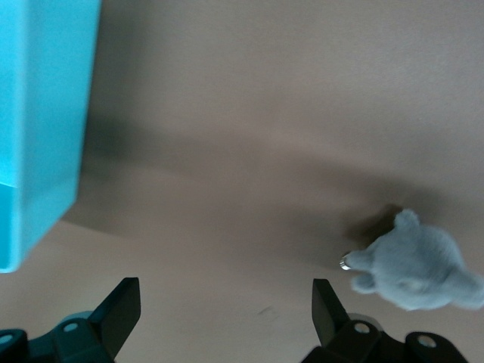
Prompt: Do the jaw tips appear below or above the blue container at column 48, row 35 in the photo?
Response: below

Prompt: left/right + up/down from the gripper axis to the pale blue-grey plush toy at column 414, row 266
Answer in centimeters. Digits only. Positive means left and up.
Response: (-17.7, -2.9)

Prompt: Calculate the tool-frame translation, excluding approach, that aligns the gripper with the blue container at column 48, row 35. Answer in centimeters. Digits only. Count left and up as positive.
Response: (+11.6, +15.5)

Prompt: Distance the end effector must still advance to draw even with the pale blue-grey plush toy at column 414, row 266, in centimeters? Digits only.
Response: 11.9

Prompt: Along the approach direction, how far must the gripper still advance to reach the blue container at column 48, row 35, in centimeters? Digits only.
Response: 3.6

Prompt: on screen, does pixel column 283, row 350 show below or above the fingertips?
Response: below

